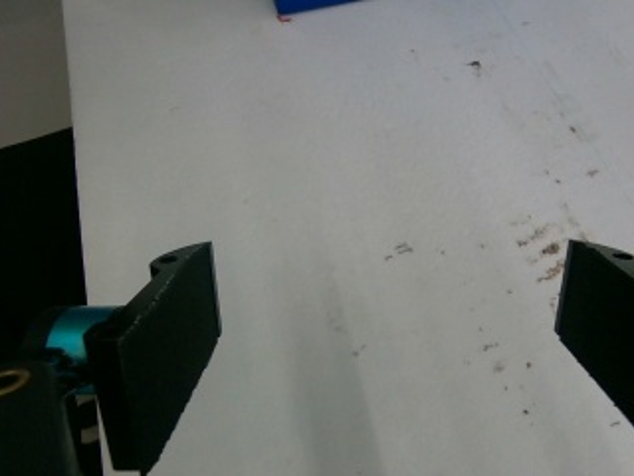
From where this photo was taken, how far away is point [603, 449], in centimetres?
18.5 centimetres

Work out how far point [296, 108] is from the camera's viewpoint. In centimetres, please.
26.9 centimetres

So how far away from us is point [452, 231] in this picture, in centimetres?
23.2 centimetres

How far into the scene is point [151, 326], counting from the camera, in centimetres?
7.5 centimetres

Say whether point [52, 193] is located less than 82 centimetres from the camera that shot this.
yes

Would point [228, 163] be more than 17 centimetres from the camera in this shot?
yes

